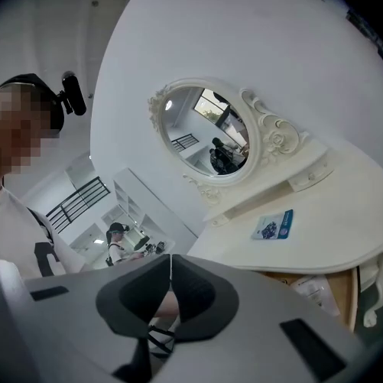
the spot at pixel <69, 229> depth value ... 198 centimeters.
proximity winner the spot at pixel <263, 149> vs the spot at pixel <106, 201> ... The spot at pixel <263, 149>.
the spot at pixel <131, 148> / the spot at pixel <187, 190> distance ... 76 centimeters.
